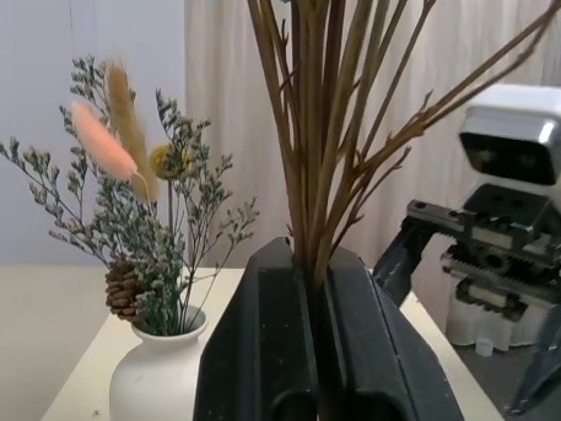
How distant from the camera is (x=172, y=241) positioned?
0.26 m

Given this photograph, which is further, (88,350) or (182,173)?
(88,350)

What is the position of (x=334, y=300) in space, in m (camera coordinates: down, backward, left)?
(0.014, -0.073, -0.008)

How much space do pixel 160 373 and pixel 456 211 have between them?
0.599ft

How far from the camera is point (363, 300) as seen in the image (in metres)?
0.07

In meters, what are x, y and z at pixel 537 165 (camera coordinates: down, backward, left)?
(-0.020, -0.219, -0.113)

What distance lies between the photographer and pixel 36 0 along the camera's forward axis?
78.1 cm

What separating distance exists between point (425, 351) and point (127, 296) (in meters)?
0.22

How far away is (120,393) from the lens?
0.874 ft

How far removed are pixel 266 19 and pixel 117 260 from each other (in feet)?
0.70

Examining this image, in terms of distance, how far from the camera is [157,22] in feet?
2.72

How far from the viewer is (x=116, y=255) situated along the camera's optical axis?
0.859 ft

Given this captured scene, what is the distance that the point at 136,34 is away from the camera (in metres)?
0.83

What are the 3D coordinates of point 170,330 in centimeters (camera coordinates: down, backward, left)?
(6.9, -27.2, 6.3)

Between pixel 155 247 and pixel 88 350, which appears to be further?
pixel 88 350

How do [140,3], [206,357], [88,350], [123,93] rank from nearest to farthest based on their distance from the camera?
[206,357] < [123,93] < [88,350] < [140,3]

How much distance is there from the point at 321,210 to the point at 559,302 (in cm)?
18.3

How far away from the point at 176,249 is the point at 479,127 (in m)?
0.16

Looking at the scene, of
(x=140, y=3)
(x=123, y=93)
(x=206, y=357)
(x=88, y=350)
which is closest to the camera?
(x=206, y=357)

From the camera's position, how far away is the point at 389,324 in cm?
7.1

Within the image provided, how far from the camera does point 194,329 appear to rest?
283 mm

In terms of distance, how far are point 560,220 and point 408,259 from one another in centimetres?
7.1
